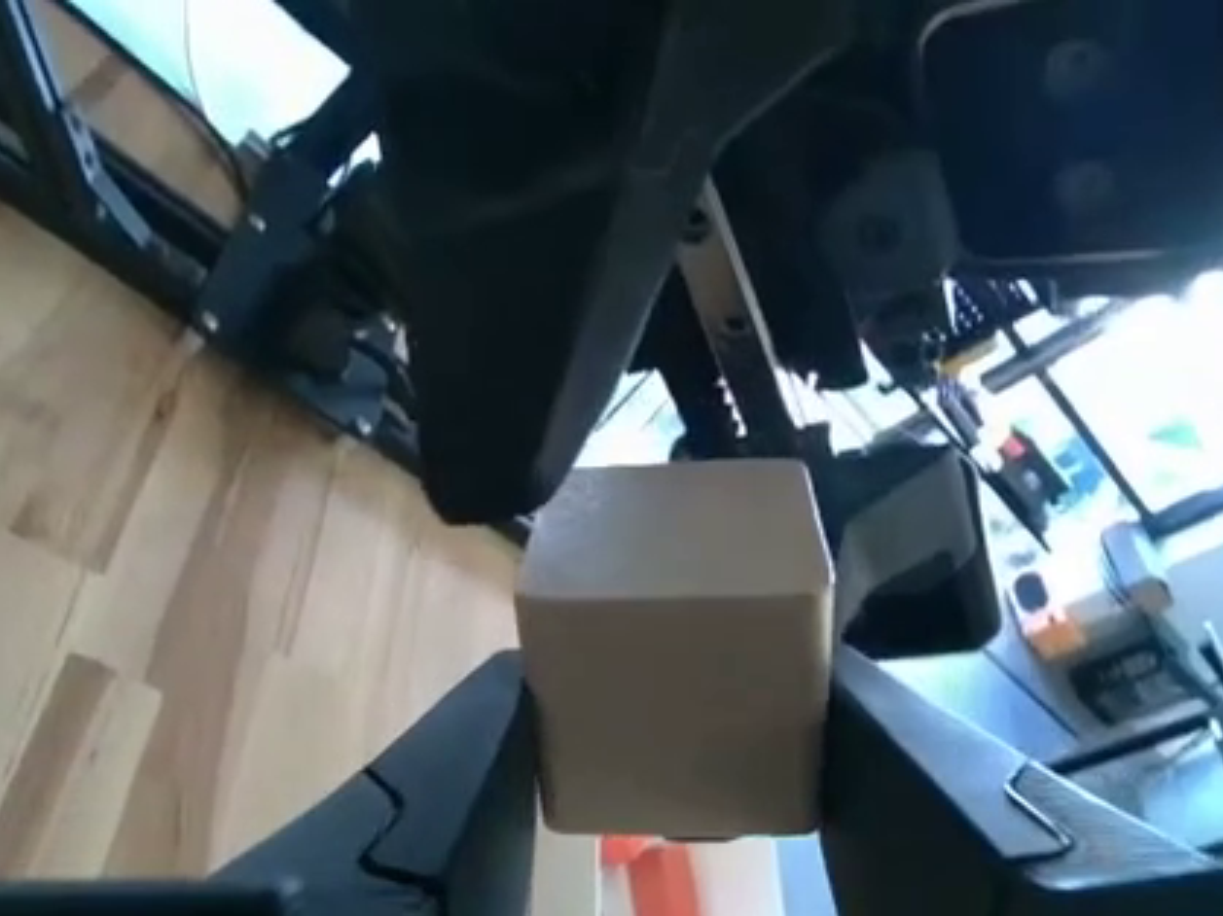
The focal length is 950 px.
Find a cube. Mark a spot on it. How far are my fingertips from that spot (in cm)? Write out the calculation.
Where the fingertips would meet: pixel (669, 690), depth ≈ 10.9 cm
Cube: pixel (558, 687), depth ≈ 9.2 cm
Ahead = object depth - fingertip depth = 9.2 - 10.9 = -1.7 cm
Right of the fingertips ≈ -1.2 cm
Down from the fingertips ≈ -0.3 cm
Total distance = sqrt(ahead^2 + right^2 + down^2) = sqrt((-1.7)^2 + (-1.2)^2 + (-0.3)^2) = 2.1 cm
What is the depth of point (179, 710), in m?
0.430
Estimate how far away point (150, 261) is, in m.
0.524
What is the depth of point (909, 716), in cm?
8.6
